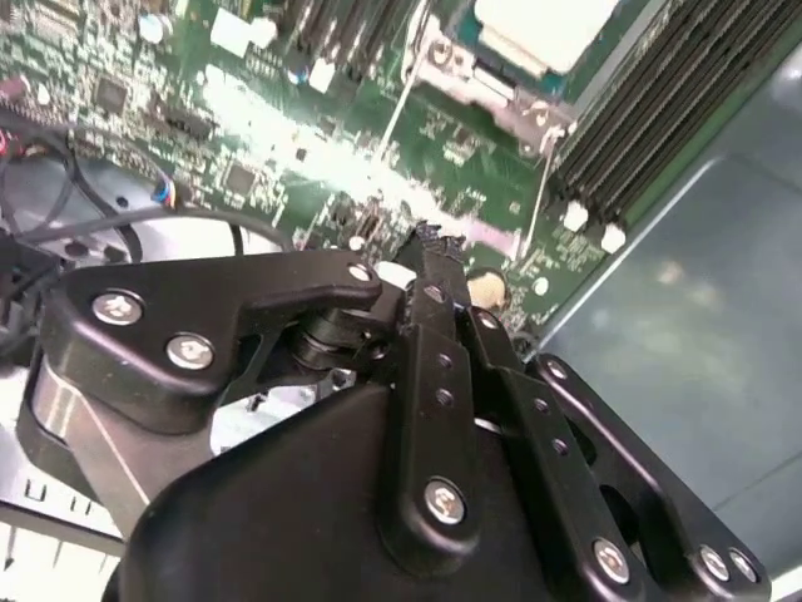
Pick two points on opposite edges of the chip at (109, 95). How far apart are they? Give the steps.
True size ≈ 1.1 cm
Edges: (97, 90), (124, 102)
Apparent size = √((124 − 97)² + (102 − 90)²) = 30 px
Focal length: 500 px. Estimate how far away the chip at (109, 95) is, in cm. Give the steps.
Depth = focal length × true size / apparent size = 500 × 1.1 / 30 = 18.3 cm
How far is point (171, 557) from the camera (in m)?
0.049
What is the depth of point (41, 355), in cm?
6.9
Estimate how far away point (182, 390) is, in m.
0.064
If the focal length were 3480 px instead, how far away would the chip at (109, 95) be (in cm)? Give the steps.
Depth = focal length × true size / apparent size = 3480 × 1.1 / 30 = 127.6 cm
